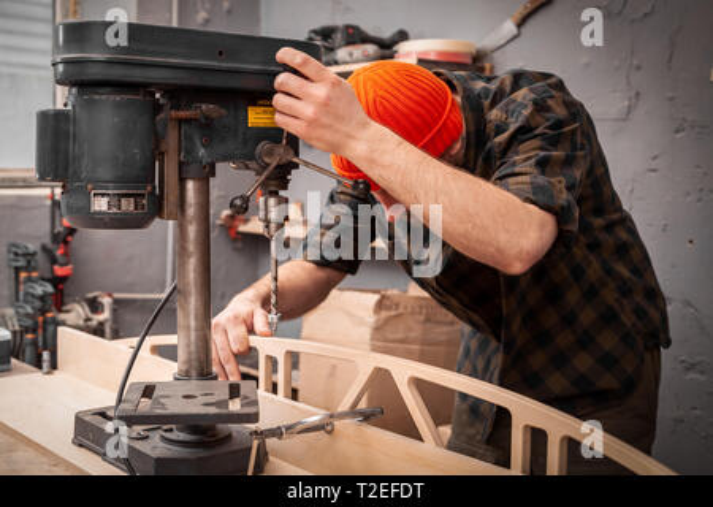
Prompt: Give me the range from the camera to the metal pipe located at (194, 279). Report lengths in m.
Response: The metal pipe located at (194, 279) sits about 1.640 metres away.

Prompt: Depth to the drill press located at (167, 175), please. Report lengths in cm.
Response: Maybe 160.8 centimetres.

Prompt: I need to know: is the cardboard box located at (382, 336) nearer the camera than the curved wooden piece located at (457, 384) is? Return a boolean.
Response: false

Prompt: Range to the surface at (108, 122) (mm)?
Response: It's roughly 1546 millimetres from the lens.

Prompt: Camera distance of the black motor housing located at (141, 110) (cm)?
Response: Roughly 156.2 centimetres from the viewpoint.

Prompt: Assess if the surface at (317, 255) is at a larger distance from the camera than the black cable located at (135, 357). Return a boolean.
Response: true

